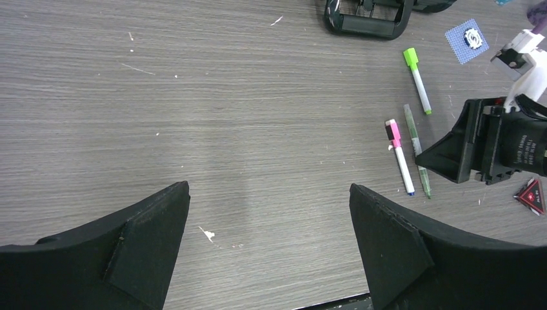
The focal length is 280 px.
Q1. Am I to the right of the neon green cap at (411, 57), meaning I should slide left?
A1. nope

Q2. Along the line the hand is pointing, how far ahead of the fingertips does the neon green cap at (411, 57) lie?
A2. around 12.3 in

